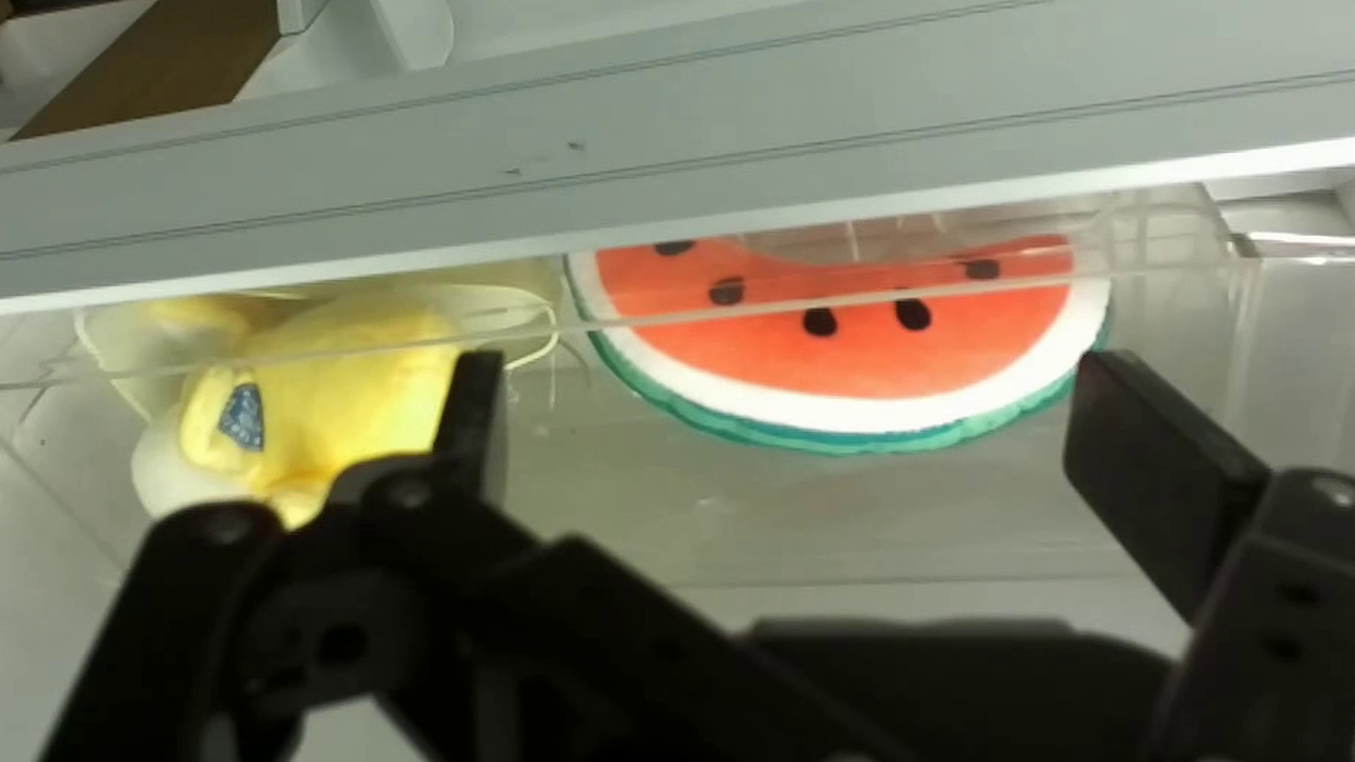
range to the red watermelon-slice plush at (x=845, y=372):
0.25 m.
